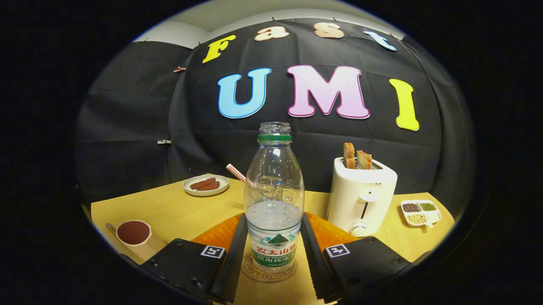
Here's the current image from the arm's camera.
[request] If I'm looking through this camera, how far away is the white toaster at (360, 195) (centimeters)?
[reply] 19.3
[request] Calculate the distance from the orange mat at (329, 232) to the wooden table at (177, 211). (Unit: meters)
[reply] 0.421
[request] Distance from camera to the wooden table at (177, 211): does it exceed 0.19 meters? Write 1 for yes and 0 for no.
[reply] 1
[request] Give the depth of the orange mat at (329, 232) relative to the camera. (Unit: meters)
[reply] 0.097
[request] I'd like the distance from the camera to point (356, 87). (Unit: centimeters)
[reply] 44.5
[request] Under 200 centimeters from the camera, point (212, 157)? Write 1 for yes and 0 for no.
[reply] 1
